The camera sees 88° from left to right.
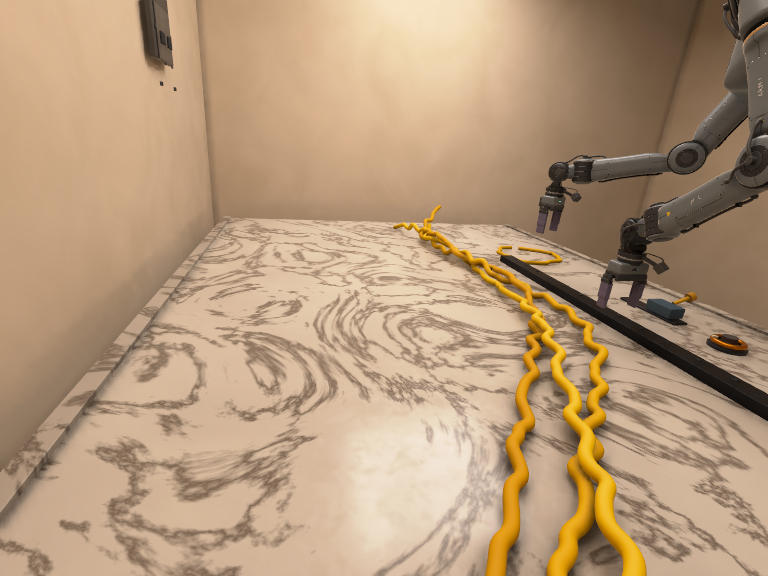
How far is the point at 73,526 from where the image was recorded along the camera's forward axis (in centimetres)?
48.3

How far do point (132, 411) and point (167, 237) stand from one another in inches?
42.04

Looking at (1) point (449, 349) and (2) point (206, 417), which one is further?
(1) point (449, 349)

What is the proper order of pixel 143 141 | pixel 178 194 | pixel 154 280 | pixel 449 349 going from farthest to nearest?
pixel 178 194 → pixel 154 280 → pixel 143 141 → pixel 449 349

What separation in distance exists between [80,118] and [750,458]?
1533 millimetres

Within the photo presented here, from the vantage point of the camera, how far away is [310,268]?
1504 mm

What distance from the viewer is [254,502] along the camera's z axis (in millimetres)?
532

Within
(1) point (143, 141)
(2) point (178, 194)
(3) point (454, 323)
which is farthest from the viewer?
(2) point (178, 194)

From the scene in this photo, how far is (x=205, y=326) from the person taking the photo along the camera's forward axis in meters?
1.00

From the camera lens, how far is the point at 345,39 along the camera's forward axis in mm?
2287

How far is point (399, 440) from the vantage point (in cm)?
66.2

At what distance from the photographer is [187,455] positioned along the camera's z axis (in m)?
0.60

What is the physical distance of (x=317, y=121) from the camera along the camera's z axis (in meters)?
2.41

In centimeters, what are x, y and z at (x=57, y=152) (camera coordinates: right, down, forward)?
(-69.5, -28.9, 84.5)

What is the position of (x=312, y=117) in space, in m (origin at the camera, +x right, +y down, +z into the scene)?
(-0.431, -1.028, 2.392)

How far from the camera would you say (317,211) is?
8.505 ft

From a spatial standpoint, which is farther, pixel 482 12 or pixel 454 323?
pixel 482 12

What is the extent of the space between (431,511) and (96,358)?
924mm

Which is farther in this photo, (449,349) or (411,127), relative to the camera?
(411,127)

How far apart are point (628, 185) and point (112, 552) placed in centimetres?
352.2

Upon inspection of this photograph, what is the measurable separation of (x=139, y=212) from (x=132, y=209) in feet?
0.19

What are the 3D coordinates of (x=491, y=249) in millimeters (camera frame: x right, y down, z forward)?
(539, -193, 1991)

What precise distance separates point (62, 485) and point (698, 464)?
962 mm
